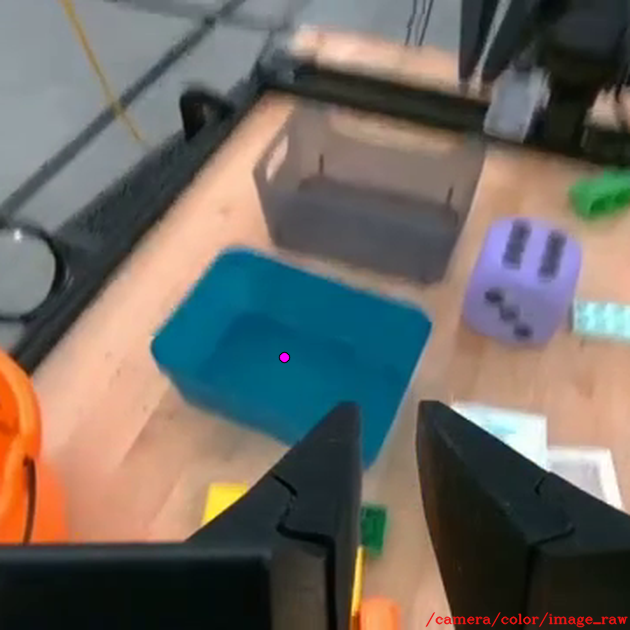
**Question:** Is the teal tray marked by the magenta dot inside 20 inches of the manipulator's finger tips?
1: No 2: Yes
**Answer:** 2: Yes

